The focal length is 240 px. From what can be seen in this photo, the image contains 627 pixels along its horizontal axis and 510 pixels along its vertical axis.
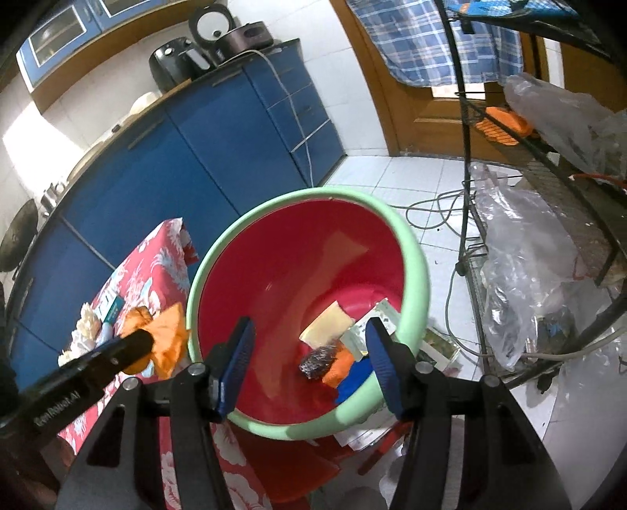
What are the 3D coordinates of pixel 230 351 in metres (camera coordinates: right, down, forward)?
(-0.032, 0.036, 0.087)

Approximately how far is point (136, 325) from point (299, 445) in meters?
0.270

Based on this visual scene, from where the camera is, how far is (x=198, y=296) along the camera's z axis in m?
0.258

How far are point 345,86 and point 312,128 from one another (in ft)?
0.958

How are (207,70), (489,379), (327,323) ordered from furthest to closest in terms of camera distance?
(207,70) → (327,323) → (489,379)

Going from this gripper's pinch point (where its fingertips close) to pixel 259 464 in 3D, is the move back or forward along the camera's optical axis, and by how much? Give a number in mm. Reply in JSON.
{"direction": "forward", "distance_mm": 42}

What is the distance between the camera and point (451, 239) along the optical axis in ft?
2.496

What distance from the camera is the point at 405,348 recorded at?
0.088m

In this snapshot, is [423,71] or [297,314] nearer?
[297,314]

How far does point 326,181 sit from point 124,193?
101.4cm

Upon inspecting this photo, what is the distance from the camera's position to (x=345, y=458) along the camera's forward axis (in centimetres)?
27.5

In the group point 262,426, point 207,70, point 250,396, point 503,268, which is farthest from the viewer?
point 207,70

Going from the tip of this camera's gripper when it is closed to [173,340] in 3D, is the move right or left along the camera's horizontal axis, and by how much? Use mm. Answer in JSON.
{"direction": "left", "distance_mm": 97}

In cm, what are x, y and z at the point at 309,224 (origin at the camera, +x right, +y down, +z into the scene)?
(-0.3, -4.4, 29.5)

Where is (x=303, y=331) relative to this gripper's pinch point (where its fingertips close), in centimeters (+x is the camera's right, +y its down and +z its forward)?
(-1.5, 9.1, 28.9)

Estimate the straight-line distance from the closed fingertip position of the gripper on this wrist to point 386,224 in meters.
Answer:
0.112

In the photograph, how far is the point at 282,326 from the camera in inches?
15.26

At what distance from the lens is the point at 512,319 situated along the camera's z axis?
0.234m

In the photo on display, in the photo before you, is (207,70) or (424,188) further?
(424,188)

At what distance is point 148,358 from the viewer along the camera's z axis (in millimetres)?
134

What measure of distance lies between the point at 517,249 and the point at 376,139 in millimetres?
1124

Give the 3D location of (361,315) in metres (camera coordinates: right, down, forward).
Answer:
(0.088, 0.096, 0.406)

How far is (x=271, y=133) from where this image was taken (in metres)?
0.934

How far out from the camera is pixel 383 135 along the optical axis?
113.4 cm

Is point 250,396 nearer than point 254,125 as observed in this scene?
Yes

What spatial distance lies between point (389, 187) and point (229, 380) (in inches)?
44.35

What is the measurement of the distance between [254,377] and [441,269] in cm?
67.2
